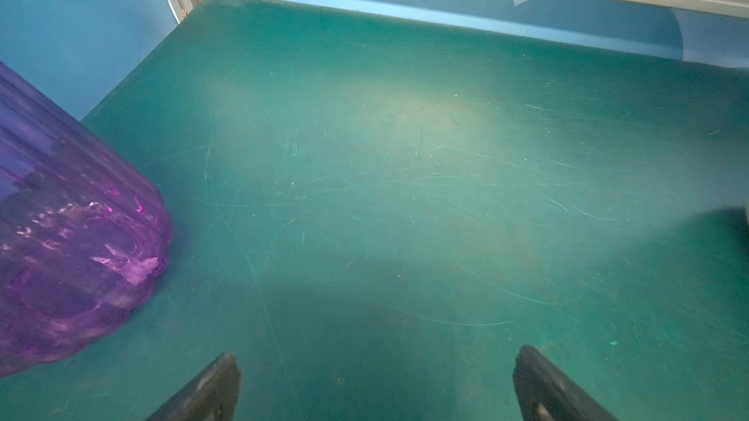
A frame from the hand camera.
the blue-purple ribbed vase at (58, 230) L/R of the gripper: left
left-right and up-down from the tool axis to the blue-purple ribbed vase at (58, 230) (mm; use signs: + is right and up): (-130, 26)
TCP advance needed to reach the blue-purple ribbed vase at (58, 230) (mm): 36
